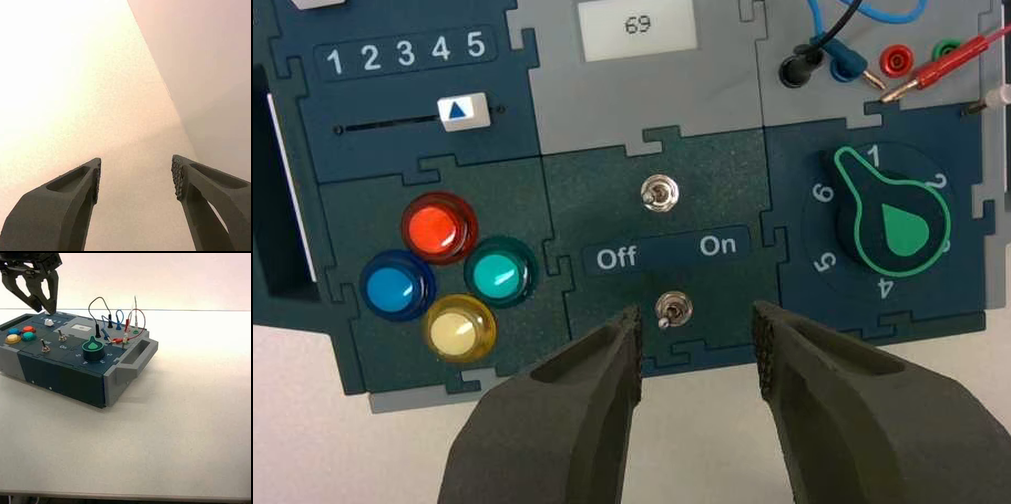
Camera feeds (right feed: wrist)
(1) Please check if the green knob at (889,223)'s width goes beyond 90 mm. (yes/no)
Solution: No
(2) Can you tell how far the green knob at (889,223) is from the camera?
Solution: Roughly 203 mm
